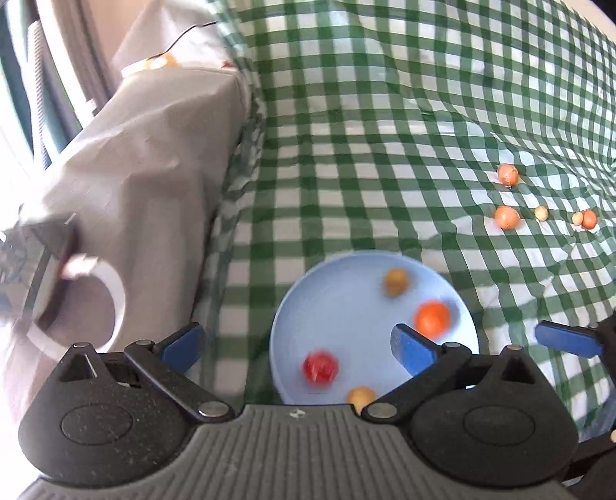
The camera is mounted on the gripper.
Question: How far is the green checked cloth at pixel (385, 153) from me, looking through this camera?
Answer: 43.8 centimeters

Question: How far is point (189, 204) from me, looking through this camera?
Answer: 25.4 centimeters

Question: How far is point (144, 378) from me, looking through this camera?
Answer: 7.2 centimeters

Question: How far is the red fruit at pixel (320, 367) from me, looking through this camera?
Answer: 22.6 centimeters

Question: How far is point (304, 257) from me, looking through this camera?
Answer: 32.5 centimeters

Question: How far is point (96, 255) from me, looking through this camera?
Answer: 15.5 centimeters

